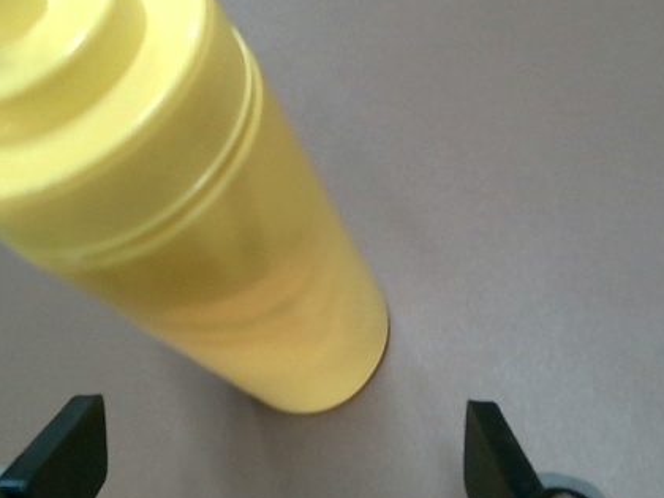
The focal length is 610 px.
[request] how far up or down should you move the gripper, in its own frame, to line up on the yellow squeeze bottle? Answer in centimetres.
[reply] Shift 8.0cm up to line up.
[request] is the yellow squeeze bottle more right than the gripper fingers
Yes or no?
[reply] No
